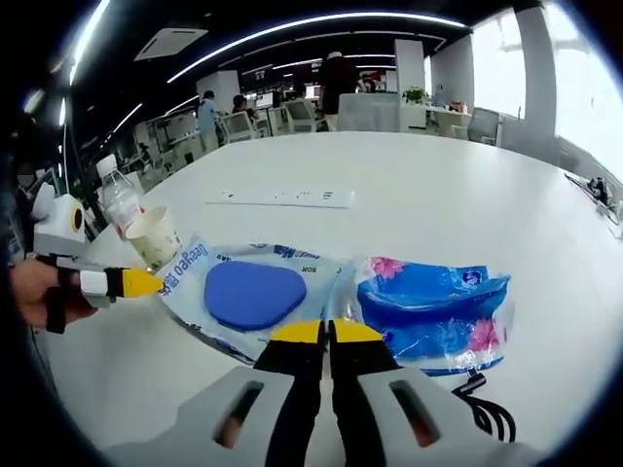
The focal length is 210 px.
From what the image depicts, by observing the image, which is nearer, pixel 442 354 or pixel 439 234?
pixel 442 354

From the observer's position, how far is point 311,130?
2536 millimetres

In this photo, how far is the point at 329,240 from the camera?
24.3cm

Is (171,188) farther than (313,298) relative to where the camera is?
Yes

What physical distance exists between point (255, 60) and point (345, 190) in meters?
6.027

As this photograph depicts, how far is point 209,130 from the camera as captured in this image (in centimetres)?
289.4

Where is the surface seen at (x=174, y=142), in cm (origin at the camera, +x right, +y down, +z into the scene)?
(-357.5, -205.5, 373.4)

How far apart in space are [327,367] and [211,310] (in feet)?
0.373

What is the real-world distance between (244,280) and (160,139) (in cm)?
573.2

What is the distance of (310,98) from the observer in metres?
2.361

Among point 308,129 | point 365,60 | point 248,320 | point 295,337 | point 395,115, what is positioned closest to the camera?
point 295,337

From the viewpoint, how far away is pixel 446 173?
14.76 inches

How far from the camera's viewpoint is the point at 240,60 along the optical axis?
3879mm

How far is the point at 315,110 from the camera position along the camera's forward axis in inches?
93.79

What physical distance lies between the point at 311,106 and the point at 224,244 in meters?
2.572

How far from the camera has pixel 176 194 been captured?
0.464 metres

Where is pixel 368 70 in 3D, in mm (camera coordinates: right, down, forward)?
(1265, -4255, 4286)
